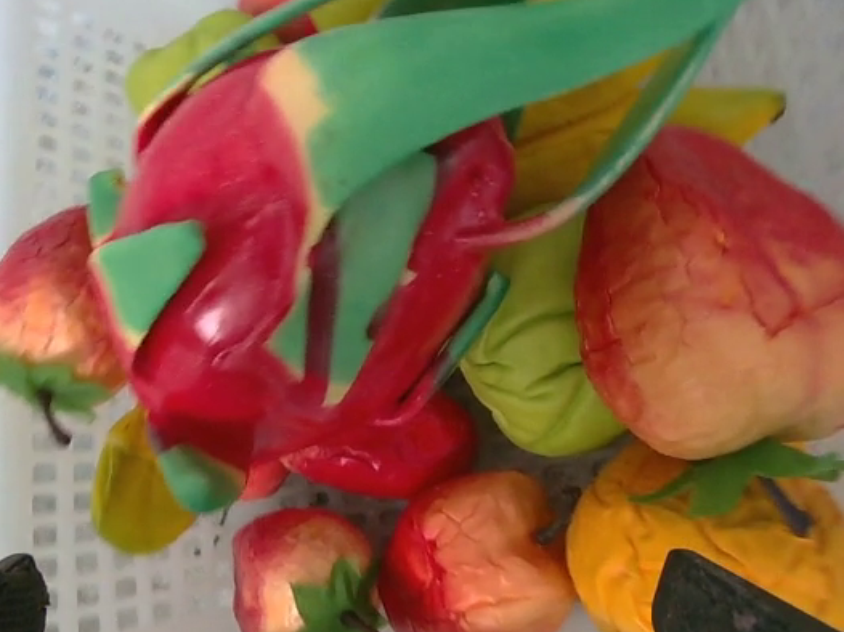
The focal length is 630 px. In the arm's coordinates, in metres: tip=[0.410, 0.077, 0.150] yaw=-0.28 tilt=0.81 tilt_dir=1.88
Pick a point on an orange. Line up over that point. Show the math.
Orange: at (668, 534)
Spot straight below the gripper: (515, 538)
Offset right in the picture ≈ 0.038 m
Offset up in the picture ≈ 0.004 m
Picture right, in the arm's axes = (cos(yaw), sin(yaw)) = (cos(-0.28), sin(-0.28)) = (0.961, -0.276)
Picture up, in the arm's axes = (-sin(yaw), cos(yaw)) = (0.276, 0.961)
Move = offset right × picture right + offset up × picture up = 0.038 × (0.961, -0.276) + 0.004 × (0.276, 0.961) = (0.038, -0.007) m
Target = tip + move = (0.410, 0.077) + (0.038, -0.007) = (0.448, 0.070) m
Length of the move = √(0.038² + (-0.007)²) = 0.039 m
Lined up already (within 0.02 m)? 0.039 ≥ 0.02, so no
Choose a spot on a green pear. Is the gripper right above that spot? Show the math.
Green pear: at (539, 358)
Spot straight below the gripper: (515, 538)
Offset right in the picture ≈ 0.014 m
Offset up in the picture ≈ 0.046 m
Picture right, in the arm's axes = (cos(yaw), sin(yaw)) = (cos(-0.28), sin(-0.28)) = (0.961, -0.276)
Picture up, in the arm's axes = (-sin(yaw), cos(yaw)) = (0.276, 0.961)
Move = offset right × picture right + offset up × picture up = 0.014 × (0.961, -0.276) + 0.046 × (0.276, 0.961) = (0.026, 0.040) m
Target = tip + move = (0.410, 0.077) + (0.026, 0.040) = (0.436, 0.117) m
Length of the move = √(0.026² + 0.040²) = 0.048 m
Lined up (within 0.02 m)? 0.048 ≥ 0.02, so no
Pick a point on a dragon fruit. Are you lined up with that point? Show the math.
Dragon fruit: at (283, 246)
Spot straight below the gripper: (515, 538)
Offset right in the picture ≈ -0.013 m
Offset up in the picture ≈ 0.058 m
Picture right, in the arm's axes = (cos(yaw), sin(yaw)) = (cos(-0.28), sin(-0.28)) = (0.961, -0.276)
Picture up, in the arm's axes = (-sin(yaw), cos(yaw)) = (0.276, 0.961)
Move = offset right × picture right + offset up × picture up = -0.013 × (0.961, -0.276) + 0.058 × (0.276, 0.961) = (0.004, 0.059) m
Target = tip + move = (0.410, 0.077) + (0.004, 0.059) = (0.414, 0.136) m
Length of the move = √(0.004² + 0.059²) = 0.059 m
Lined up (within 0.02 m)? 0.059 ≥ 0.02, so no
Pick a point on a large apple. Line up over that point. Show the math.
Large apple: at (716, 294)
Spot straight below the gripper: (515, 538)
Offset right in the picture ≈ 0.053 m
Offset up in the picture ≈ 0.048 m
Picture right, in the arm's axes = (cos(yaw), sin(yaw)) = (cos(-0.28), sin(-0.28)) = (0.961, -0.276)
Picture up, in the arm's axes = (-sin(yaw), cos(yaw)) = (0.276, 0.961)
Move = offset right × picture right + offset up × picture up = 0.053 × (0.961, -0.276) + 0.048 × (0.276, 0.961) = (0.064, 0.032) m
Target = tip + move = (0.410, 0.077) + (0.064, 0.032) = (0.474, 0.109) m
Length of the move = √(0.064² + 0.032²) = 0.072 m
Lined up already (within 0.02 m)? 0.072 ≥ 0.02, so no
